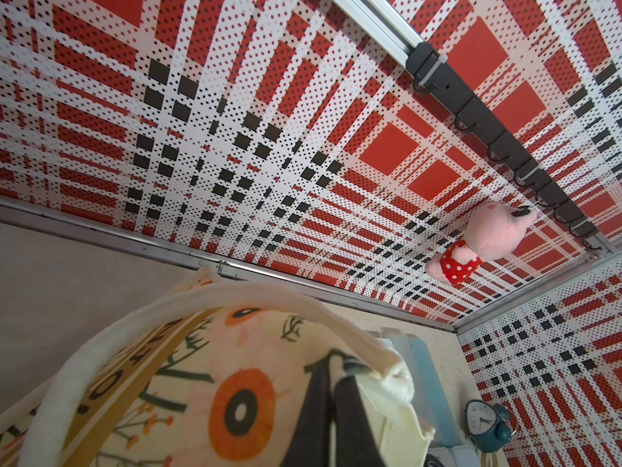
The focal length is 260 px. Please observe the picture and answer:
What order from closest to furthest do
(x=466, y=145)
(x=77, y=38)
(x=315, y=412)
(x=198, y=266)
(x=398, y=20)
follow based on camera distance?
(x=315, y=412)
(x=398, y=20)
(x=77, y=38)
(x=466, y=145)
(x=198, y=266)

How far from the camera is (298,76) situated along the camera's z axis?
1.047 ft

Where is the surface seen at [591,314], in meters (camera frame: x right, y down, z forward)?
(0.727, 0.197, 0.625)

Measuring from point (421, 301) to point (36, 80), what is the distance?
0.876 metres

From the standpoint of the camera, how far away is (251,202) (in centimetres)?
47.4

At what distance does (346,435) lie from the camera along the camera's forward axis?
0.064 m

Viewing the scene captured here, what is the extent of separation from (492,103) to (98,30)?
47.5 centimetres

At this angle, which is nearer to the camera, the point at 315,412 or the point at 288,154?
the point at 315,412

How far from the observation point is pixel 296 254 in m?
0.597

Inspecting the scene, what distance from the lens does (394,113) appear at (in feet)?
1.173

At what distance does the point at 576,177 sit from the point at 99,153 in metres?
0.793

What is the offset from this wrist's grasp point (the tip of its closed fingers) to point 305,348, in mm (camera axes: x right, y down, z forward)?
(-9, -3, 18)

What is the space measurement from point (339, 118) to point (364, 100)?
1.56 inches

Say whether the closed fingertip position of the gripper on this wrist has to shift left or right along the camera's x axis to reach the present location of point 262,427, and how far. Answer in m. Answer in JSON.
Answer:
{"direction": "left", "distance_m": 0.025}

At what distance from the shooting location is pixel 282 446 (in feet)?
0.311

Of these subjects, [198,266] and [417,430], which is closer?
[417,430]

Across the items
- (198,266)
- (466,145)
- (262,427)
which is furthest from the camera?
(198,266)

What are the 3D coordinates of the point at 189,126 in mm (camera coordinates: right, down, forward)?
(-160, -134, 362)

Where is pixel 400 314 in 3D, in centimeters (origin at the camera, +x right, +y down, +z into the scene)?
(26.7, 22.4, 75.9)

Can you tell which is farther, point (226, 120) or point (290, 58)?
point (226, 120)

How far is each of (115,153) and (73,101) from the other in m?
0.068

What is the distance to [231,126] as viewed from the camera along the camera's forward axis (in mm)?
365

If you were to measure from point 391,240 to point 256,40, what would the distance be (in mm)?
435

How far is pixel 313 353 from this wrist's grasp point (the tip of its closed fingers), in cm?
1.6

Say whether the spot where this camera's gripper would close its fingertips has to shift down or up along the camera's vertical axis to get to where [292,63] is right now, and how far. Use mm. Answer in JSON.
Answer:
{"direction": "up", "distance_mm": 236}

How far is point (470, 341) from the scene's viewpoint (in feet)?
2.816

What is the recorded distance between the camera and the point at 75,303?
0.375m
